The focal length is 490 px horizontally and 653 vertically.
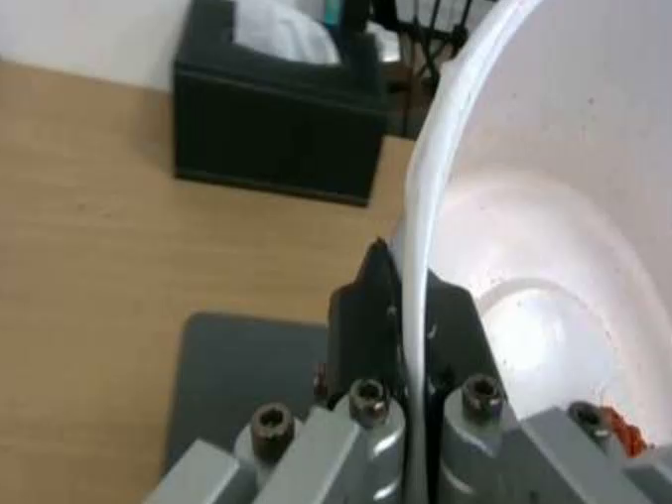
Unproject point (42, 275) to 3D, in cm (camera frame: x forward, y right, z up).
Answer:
(38.8, -23.5, -1.4)

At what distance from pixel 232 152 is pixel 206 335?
15.9 cm

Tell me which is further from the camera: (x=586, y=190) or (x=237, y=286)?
(x=237, y=286)

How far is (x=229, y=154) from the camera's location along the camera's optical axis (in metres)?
0.487

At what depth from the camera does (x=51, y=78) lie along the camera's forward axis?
0.536 m

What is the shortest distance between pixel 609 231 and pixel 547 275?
3.5cm

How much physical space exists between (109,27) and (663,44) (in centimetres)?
50.2

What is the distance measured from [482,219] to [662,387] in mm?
105

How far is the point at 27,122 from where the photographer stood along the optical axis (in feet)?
1.607

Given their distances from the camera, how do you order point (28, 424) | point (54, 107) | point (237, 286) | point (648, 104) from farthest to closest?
point (54, 107), point (237, 286), point (28, 424), point (648, 104)

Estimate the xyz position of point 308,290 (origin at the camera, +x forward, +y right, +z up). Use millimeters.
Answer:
(440, -25, -26)

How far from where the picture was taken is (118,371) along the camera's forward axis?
1.160 ft

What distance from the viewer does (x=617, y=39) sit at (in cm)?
17.7

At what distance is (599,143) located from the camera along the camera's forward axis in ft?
0.659

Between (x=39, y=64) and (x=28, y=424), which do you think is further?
(x=39, y=64)

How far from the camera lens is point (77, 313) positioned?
37.6cm

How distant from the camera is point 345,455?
0.261ft

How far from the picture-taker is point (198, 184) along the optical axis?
494 millimetres

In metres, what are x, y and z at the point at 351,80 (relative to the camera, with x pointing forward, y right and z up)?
(0.498, 0.017, 0.131)

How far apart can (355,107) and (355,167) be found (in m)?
0.051

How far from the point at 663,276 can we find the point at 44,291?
1.357 ft

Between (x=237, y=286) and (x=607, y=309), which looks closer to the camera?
(x=607, y=309)

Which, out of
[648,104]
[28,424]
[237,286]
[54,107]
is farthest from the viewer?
[54,107]
